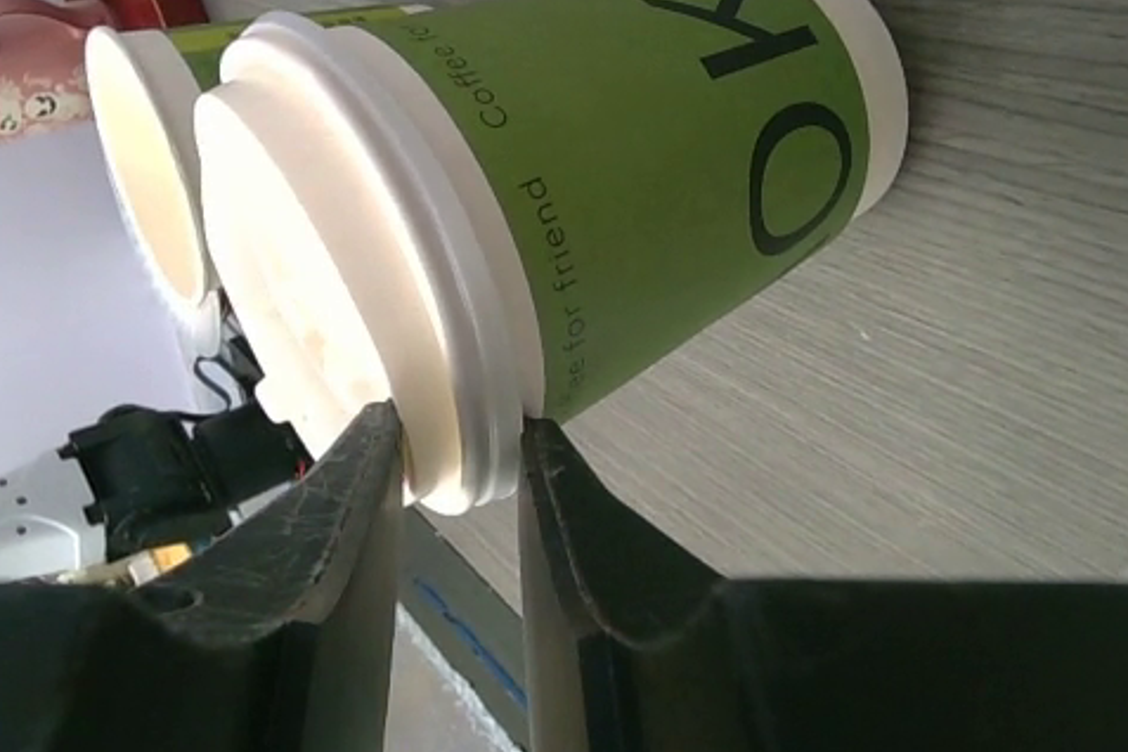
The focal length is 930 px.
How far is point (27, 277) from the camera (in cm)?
82.0
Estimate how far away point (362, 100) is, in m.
0.13
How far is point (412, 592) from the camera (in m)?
0.56
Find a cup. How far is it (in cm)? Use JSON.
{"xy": [478, 211], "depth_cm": 12.8}
